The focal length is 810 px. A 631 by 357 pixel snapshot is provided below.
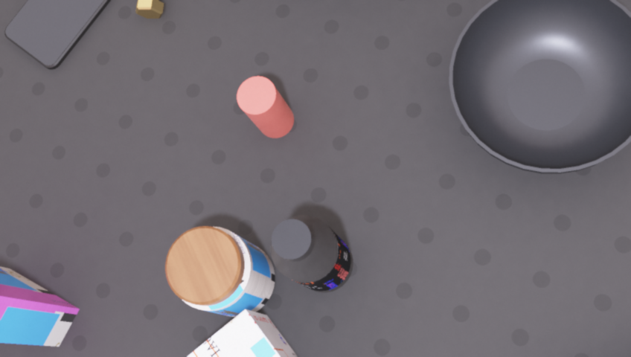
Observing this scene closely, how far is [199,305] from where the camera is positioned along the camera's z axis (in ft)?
2.104

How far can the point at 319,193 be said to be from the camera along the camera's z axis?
0.748 meters

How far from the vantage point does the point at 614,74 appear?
0.709 metres

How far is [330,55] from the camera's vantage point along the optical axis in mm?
777

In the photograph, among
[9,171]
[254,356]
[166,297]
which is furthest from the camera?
[9,171]

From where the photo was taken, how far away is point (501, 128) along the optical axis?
722mm

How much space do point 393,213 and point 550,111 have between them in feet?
0.543

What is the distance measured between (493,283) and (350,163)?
0.549 feet

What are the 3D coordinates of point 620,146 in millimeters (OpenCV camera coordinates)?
(244, -25, 653)

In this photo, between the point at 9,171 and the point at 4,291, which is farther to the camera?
the point at 9,171

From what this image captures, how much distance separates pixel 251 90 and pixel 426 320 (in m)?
0.250

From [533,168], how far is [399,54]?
7.03 inches

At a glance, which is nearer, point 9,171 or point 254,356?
point 254,356

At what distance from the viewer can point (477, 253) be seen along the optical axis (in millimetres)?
709

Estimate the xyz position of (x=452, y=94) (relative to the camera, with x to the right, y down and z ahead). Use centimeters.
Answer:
(11.6, -7.1, 68.9)

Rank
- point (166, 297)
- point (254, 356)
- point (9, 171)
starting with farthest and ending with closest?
point (9, 171)
point (166, 297)
point (254, 356)

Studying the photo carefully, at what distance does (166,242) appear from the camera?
765mm

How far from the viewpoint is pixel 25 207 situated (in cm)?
80.0

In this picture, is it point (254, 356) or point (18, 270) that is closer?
point (254, 356)

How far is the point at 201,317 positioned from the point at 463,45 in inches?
13.31

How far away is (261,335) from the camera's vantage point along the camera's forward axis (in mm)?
653

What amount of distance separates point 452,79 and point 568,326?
0.752 ft

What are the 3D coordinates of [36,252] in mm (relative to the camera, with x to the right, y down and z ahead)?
(-269, 72, 787)
